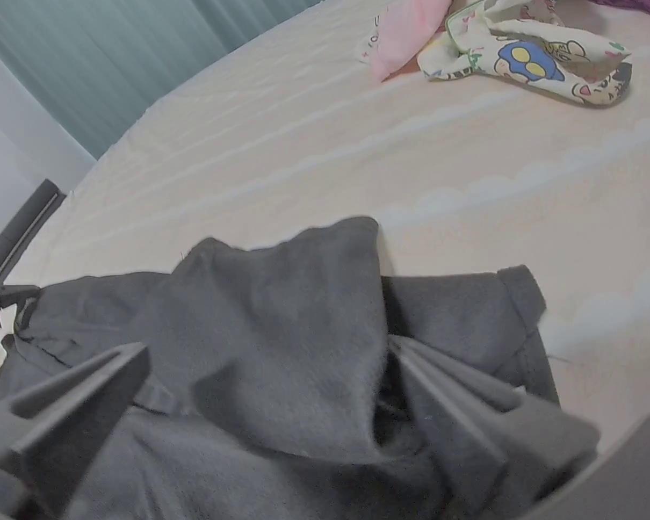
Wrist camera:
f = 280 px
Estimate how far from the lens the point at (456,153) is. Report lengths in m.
0.160m

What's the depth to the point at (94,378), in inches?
2.4in

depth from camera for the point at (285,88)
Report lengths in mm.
341mm

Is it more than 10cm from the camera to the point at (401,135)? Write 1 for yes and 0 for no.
1

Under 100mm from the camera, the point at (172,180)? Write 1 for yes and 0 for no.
0

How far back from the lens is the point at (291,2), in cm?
99.6cm

